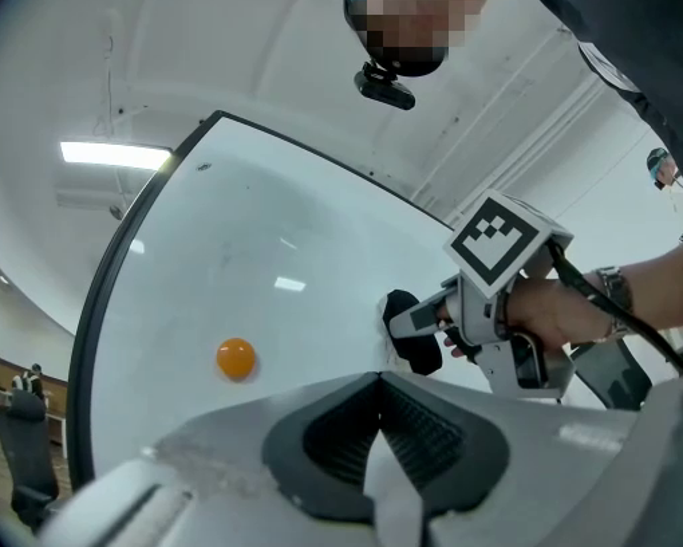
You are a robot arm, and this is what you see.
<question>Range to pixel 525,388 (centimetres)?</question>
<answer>10.4 centimeters, roughly.</answer>
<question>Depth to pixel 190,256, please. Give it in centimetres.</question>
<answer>It's about 17.3 centimeters away.</answer>
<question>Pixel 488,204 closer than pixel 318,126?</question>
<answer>Yes</answer>
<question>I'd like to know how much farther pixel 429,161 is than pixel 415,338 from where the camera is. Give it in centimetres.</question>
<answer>Pixel 429,161 is farther by 221.2 centimeters.</answer>
